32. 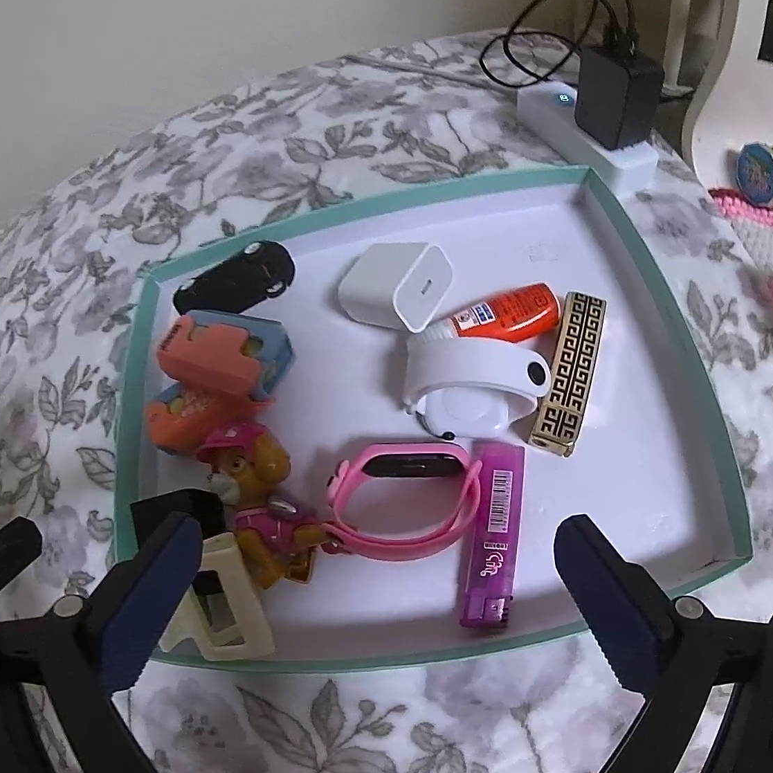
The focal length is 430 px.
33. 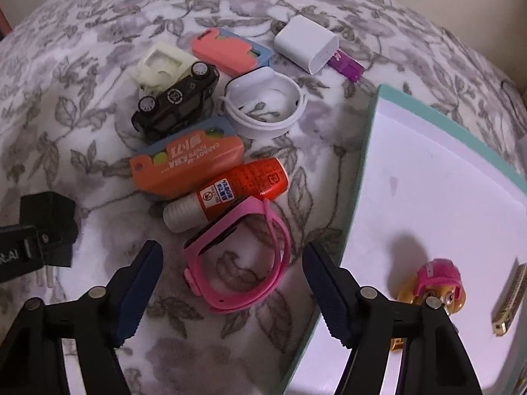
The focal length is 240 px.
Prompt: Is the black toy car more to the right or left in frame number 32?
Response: left

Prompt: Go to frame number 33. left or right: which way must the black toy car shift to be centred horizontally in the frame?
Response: right

